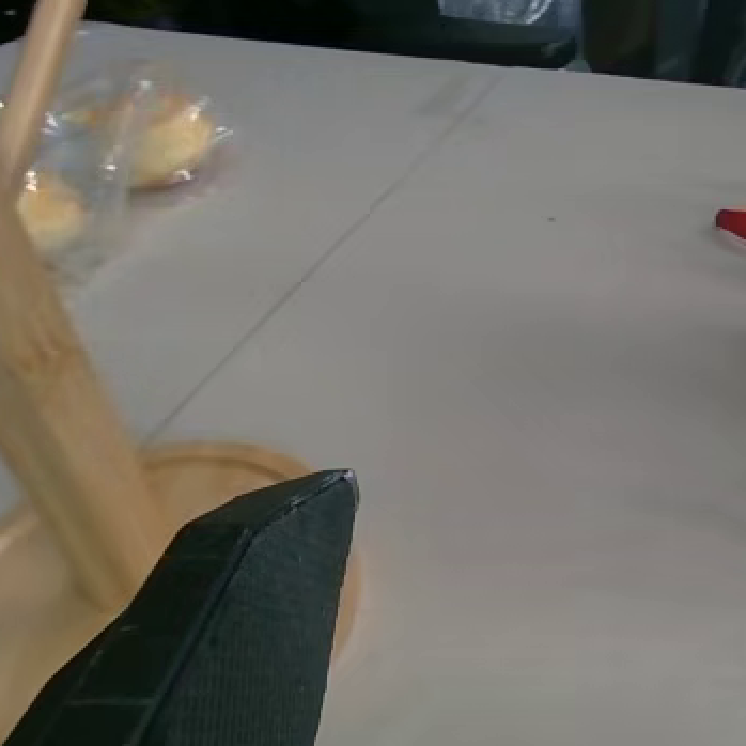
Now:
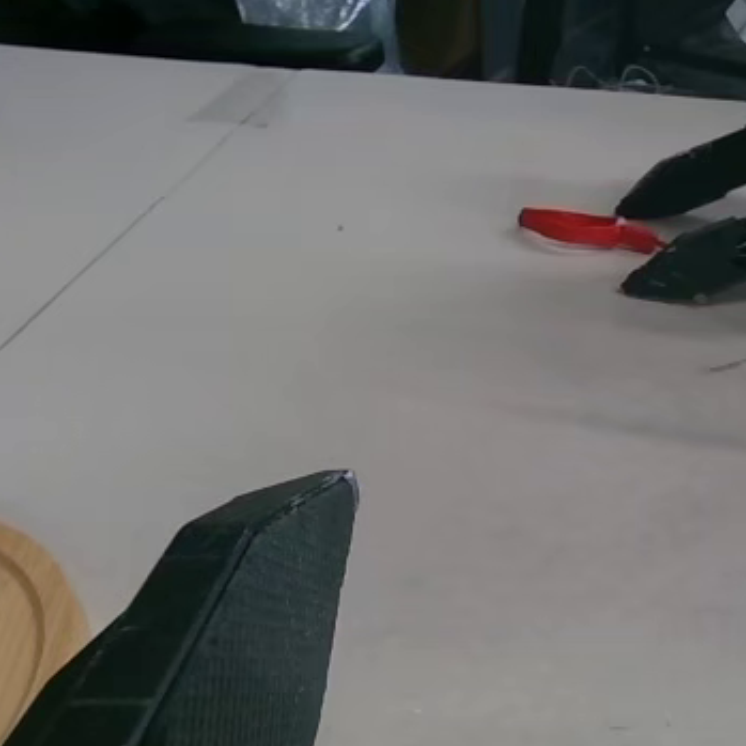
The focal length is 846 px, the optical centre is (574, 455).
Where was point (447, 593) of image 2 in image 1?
[659, 550]
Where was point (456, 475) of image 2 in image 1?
[665, 450]
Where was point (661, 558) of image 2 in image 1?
out of view
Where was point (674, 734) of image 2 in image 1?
out of view
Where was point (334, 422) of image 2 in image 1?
[558, 395]
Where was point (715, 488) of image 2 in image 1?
out of view
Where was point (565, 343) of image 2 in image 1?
out of view
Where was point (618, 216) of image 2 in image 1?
out of view
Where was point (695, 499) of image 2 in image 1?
out of view
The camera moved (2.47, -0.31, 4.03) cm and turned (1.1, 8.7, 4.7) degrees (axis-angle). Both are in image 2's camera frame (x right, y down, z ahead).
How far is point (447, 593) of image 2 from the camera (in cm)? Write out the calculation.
Match in image 1: (659, 550)
Lens distortion: small
Without the rotation = (659, 550) rotated by (-1.1, -8.7, -4.7) degrees = (539, 564)
Disparity in x = 539 − 447 = 92 px
Pixels from centre = 539 − 574 = -35 px
Depth = (focal length × move right − pixels from centre × move ahead) / disparity = (846 × 2.47 − (-35) × 4.03) / 92 = (2089.62 − (-141.05)) / 92 = 2230.67 / 92 = 24.2 cm
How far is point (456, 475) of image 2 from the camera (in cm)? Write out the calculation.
Match in image 1: (665, 450)
Lens distortion: small
Without the rotation = (665, 450) rotated by (-1.1, -8.7, -4.7) degrees = (536, 464)
Disparity in x = 536 − 456 = 80 px
Pixels from centre = 536 − 574 = -38 px
Depth = (focal length × move right − pixels from centre × move ahead) / disparity = (846 × 2.47 − (-38) × 4.03) / 80 = (2089.62 − (-153.14)) / 80 = 2242.76 / 80 = 28.0 cm
